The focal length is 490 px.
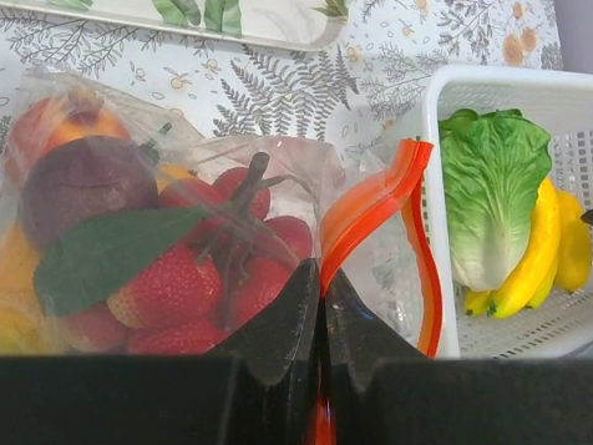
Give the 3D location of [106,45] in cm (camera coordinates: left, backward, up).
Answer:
(13.1, -34.2, 12.2)

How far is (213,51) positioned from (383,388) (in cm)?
38.5

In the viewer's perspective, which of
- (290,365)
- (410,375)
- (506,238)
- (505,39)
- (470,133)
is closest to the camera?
(410,375)

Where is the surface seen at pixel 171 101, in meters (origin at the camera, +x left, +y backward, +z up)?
(0.092, -0.365, 0.089)

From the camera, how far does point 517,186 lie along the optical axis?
1.351ft

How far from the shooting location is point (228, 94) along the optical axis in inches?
15.28

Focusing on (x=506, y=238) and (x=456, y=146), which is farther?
(x=506, y=238)

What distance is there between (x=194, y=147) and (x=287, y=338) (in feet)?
0.95

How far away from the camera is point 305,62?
425mm

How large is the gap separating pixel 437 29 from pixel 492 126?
168 millimetres

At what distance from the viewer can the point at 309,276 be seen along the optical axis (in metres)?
0.13

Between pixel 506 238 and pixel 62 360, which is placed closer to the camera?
pixel 62 360

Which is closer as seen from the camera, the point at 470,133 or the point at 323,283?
the point at 323,283

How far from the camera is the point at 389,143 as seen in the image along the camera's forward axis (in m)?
0.44

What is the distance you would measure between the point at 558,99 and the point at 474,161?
0.17 m

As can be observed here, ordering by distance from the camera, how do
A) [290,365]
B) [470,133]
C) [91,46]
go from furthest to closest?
[470,133], [91,46], [290,365]

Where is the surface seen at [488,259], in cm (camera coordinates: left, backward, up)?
(-17.8, -44.1, -3.5)

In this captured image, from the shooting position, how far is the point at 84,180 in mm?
264

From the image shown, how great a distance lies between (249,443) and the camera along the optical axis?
0.135 feet

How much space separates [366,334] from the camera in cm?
8.8

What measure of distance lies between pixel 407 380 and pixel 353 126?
0.43m

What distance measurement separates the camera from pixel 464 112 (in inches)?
16.94
